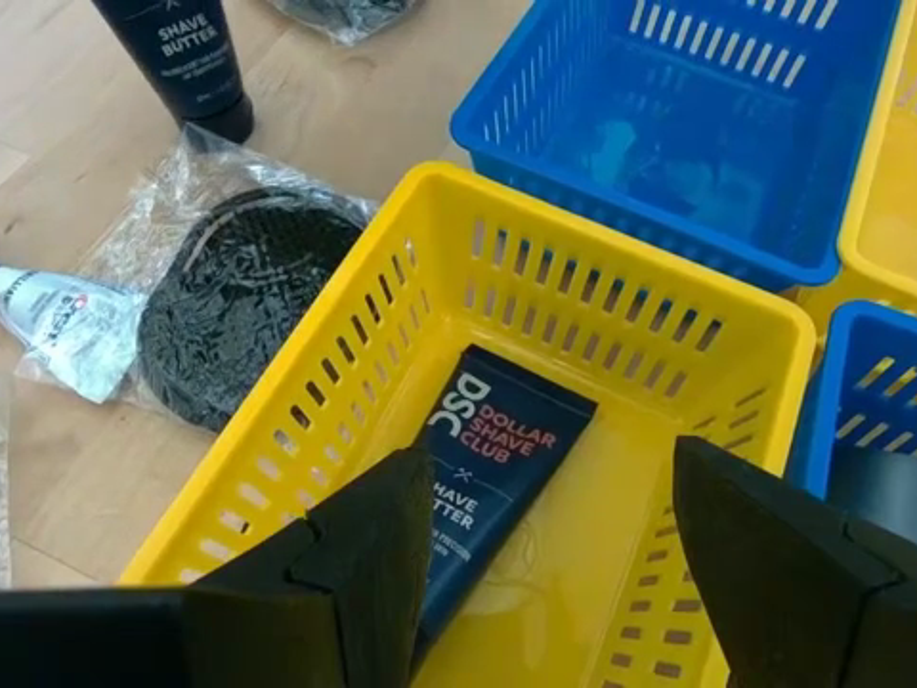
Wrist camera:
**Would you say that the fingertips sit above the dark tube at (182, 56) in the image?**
No.

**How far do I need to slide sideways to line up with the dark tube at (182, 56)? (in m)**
Should be 0.115 metres to the left.

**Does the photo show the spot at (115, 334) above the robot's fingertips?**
Yes.

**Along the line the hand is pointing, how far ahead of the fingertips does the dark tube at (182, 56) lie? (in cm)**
Estimated 13.1 centimetres.

